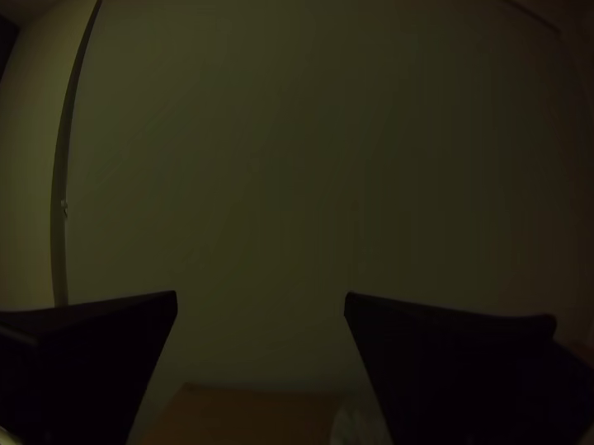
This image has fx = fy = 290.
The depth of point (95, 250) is 56.2 cm.
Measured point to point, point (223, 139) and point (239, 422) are 57.4 cm apart.
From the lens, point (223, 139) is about 57.2 cm away.
